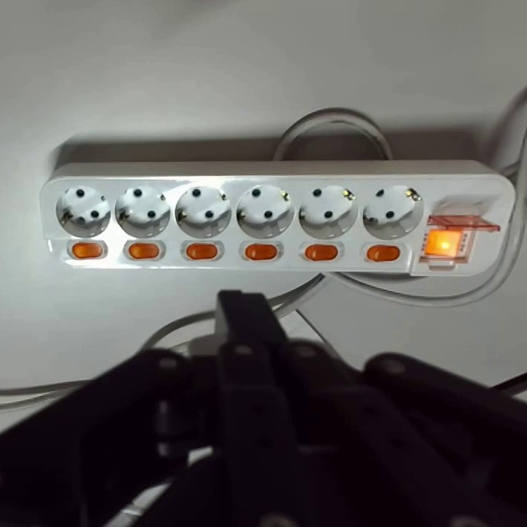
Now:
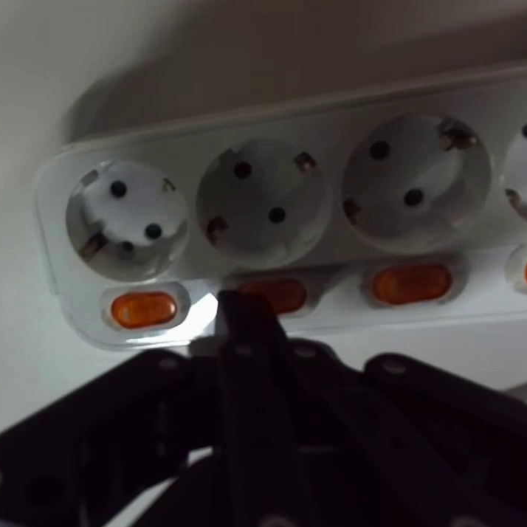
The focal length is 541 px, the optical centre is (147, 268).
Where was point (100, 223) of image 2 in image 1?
[68, 207]
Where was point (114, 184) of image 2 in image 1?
[78, 191]
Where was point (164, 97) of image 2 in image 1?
[106, 148]
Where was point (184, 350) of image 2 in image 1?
[104, 270]
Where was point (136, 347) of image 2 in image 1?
[83, 267]
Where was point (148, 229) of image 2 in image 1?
[92, 212]
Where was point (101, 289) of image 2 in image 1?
[68, 239]
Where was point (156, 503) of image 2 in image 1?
on the gripper
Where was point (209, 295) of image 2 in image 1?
[117, 247]
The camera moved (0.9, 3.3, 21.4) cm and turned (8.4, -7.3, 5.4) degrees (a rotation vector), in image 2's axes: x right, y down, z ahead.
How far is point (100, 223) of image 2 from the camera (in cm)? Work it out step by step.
In image 1: (68, 207)
Lens distortion: small
Without the rotation = (68, 207) rotated by (-8.4, 7.3, -5.4) degrees = (136, 291)
Parallax in y = 291 - 223 = 68 px
Pixels from centre = 291 - 268 = 23 px
Depth = (focal length * move down - pixels from centre * move ahead) / parallax = (541 * 3.3 - 23 * 21.4) / 68 = (1785.3 - 492.2) / 68 = 1293.1 / 68 = 19.0 cm
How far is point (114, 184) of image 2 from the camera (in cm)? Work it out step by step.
In image 1: (78, 191)
Lens distortion: small
Without the rotation = (78, 191) rotated by (-8.4, 7.3, -5.4) degrees = (145, 275)
Parallax in y = 275 - 184 = 91 px
Pixels from centre = 275 - 268 = 7 px
Depth = (focal length * move down - pixels from centre * move ahead) / parallax = (541 * 3.3 - 7 * 21.4) / 91 = (1785.3 - 149.8) / 91 = 1635.5 / 91 = 18.0 cm
